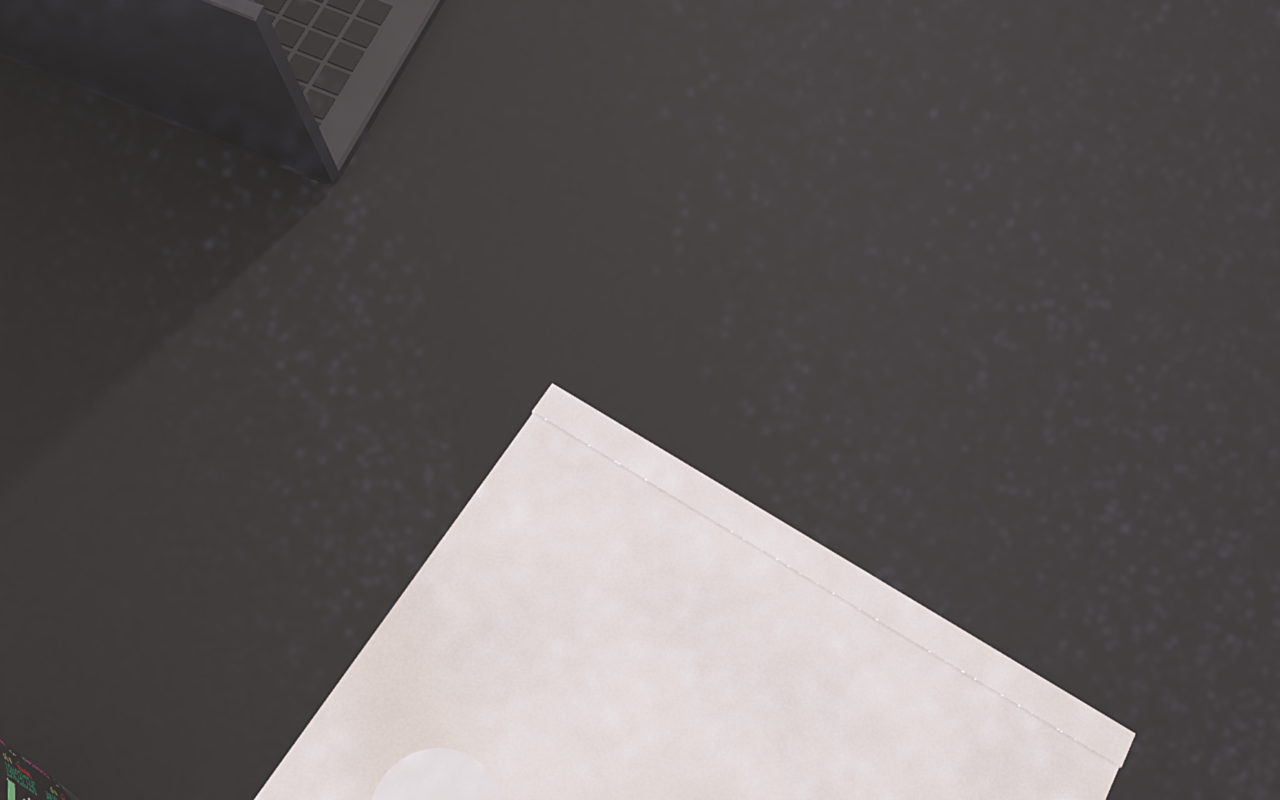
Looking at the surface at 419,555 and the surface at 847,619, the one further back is the surface at 419,555.
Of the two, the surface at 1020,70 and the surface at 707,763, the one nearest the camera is the surface at 707,763.
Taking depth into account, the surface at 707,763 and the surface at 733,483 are 33.8 cm apart.
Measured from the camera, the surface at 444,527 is 71.6 cm away.
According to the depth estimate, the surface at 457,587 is 43.0 cm from the camera.
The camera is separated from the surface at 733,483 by 74.7 cm.
